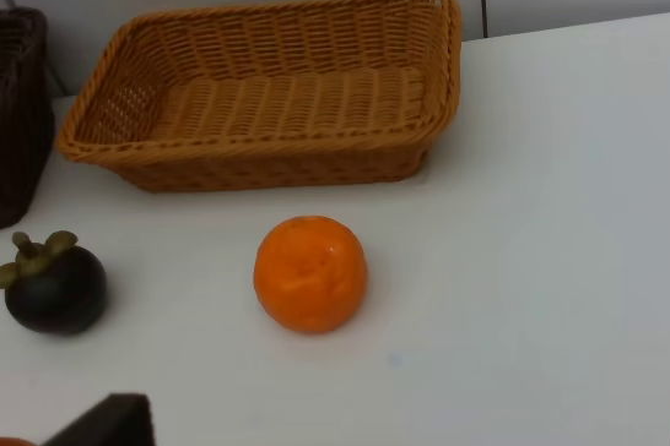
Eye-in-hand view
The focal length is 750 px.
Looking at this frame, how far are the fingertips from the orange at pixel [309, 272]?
0.329 metres

